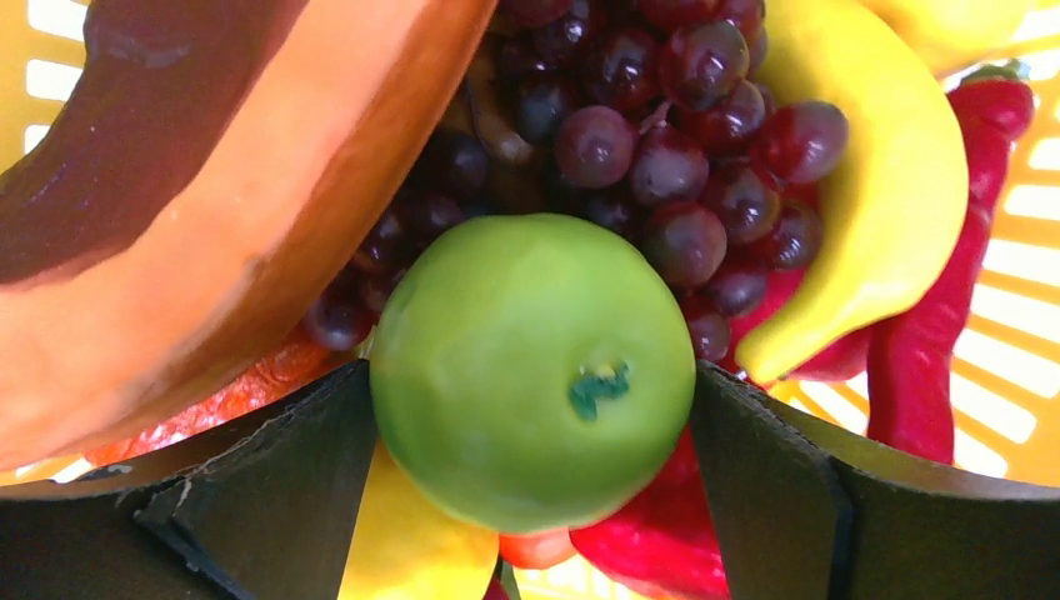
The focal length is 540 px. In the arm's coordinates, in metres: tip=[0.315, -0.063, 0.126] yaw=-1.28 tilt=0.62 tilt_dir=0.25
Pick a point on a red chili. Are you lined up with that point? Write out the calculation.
Red chili: pixel (951, 288)
Spot straight below the gripper: (524, 378)
Error right in the image: about 0.120 m
Error up in the image: about 0.026 m
Image right, in the arm's axes = (cos(yaw), sin(yaw)) = (cos(-1.28), sin(-1.28)) = (0.287, -0.958)
Image up, in the arm's axes = (-sin(yaw), cos(yaw)) = (0.958, 0.287)
Move = error right * image right + error up * image up = 0.120 * (0.287, -0.958) + 0.026 * (0.958, 0.287) = (0.059, -0.107) m
New position = tip + move = (0.315, -0.063) + (0.059, -0.107) = (0.374, -0.170) m
Distance to move = sqrt(0.059^2 + (-0.107)^2) = 0.122 m
Lined up (within 0.02 m)? 0.122 >= 0.02, so no
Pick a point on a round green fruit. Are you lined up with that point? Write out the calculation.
Round green fruit: pixel (530, 368)
Spot straight below the gripper: (524, 378)
Error right in the image: about 0.001 m
Error up in the image: about 0.018 m
Image right, in the arm's axes = (cos(yaw), sin(yaw)) = (cos(-1.28), sin(-1.28)) = (0.287, -0.958)
Image up, in the arm's axes = (-sin(yaw), cos(yaw)) = (0.958, 0.287)
Move = error right * image right + error up * image up = 0.001 * (0.287, -0.958) + 0.018 * (0.958, 0.287) = (0.018, 0.004) m
New position = tip + move = (0.315, -0.063) + (0.018, 0.004) = (0.333, -0.059) m
Distance to move = sqrt(0.018^2 + 0.004^2) = 0.018 m
Lined up (within 0.02 m)? 0.018 < 0.02, so yes
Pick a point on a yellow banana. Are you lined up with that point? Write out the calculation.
Yellow banana: pixel (875, 201)
Spot straight below the gripper: (524, 378)
Error right in the image: about 0.091 m
Error up in the image: about 0.050 m
Image right, in the arm's axes = (cos(yaw), sin(yaw)) = (cos(-1.28), sin(-1.28)) = (0.287, -0.958)
Image up, in the arm's axes = (-sin(yaw), cos(yaw)) = (0.958, 0.287)
Move = error right * image right + error up * image up = 0.091 * (0.287, -0.958) + 0.050 * (0.958, 0.287) = (0.074, -0.073) m
New position = tip + move = (0.315, -0.063) + (0.074, -0.073) = (0.389, -0.136) m
Distance to move = sqrt(0.074^2 + (-0.073)^2) = 0.104 m
Lined up (within 0.02 m)? 0.104 >= 0.02, so no
